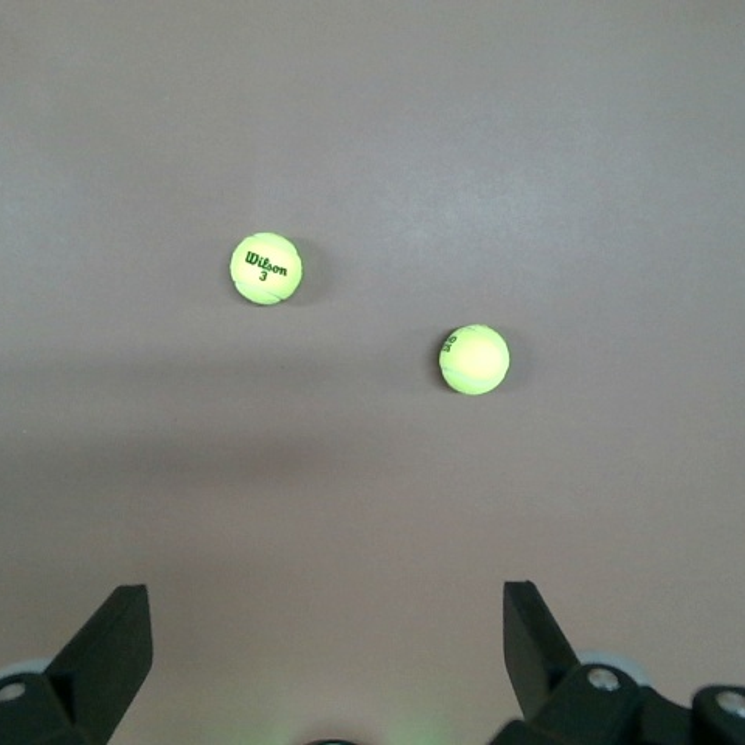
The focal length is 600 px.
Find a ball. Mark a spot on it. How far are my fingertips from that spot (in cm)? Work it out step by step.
Where the fingertips would meet: at (327, 593), depth: about 16.4 cm
Ball: at (264, 267), depth: about 55.9 cm
Ahead = object depth - fingertip depth = 55.9 - 16.4 = 39.5 cm
Right of the fingertips: about -8.4 cm
Down from the fingertips: about -15.9 cm
Total distance = sqrt(ahead^2 + right^2 + down^2) = sqrt(39.5^2 + (-8.4)^2 + (-15.9)^2) = 43.4 cm
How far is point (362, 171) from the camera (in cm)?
60.3
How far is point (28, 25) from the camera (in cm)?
57.9
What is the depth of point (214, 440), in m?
0.651
